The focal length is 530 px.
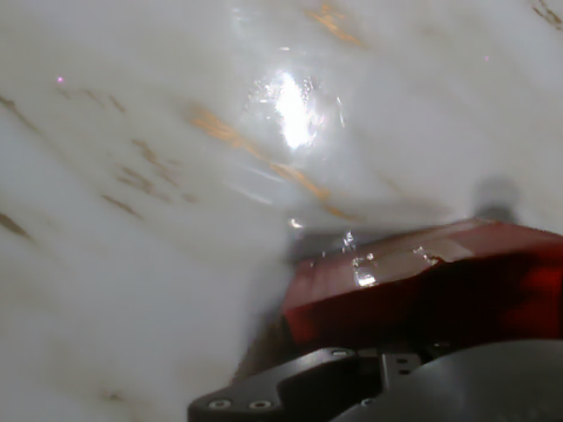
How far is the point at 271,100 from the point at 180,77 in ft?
0.19

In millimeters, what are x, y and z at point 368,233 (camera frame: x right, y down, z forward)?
(56, 15, 337)

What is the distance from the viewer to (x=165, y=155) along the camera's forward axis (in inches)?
13.22

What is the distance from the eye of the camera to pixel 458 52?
32.4cm

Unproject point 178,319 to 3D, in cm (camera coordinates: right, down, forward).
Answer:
(-6.6, 7.0, 34.5)

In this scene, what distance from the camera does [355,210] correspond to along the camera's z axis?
33.5 cm

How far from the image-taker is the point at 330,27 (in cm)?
32.6

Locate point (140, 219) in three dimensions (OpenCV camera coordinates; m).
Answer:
(-0.089, 0.006, 0.340)

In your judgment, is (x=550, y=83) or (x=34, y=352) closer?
(x=550, y=83)

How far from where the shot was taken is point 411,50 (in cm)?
32.5

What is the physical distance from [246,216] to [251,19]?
121 mm

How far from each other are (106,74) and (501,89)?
24.4 cm

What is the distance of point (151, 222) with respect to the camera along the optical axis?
1.116ft

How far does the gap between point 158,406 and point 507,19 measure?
0.33 metres

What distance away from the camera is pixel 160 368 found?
13.75 inches

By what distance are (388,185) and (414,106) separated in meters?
0.05

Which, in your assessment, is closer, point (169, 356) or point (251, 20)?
point (251, 20)

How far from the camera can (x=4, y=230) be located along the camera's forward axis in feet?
1.13

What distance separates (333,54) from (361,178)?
0.08 metres

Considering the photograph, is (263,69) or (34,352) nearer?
(263,69)

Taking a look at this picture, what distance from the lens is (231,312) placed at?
0.34 meters
